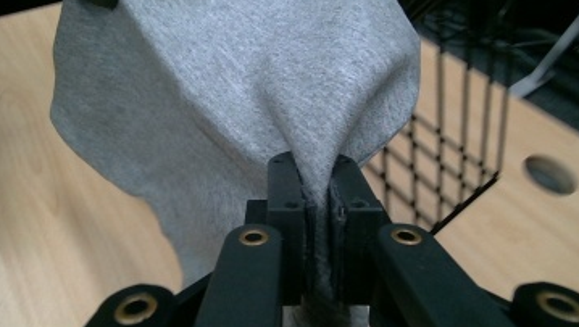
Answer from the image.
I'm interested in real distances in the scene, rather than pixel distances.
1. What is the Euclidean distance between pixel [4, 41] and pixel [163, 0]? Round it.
35 cm or so.
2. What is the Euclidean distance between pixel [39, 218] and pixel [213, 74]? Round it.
22 cm or so.
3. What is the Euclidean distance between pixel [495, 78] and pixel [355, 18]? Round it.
168 cm or so.
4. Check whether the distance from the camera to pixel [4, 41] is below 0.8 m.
yep
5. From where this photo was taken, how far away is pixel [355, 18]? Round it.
It's about 12 cm away.
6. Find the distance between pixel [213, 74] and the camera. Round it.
16 cm, roughly.
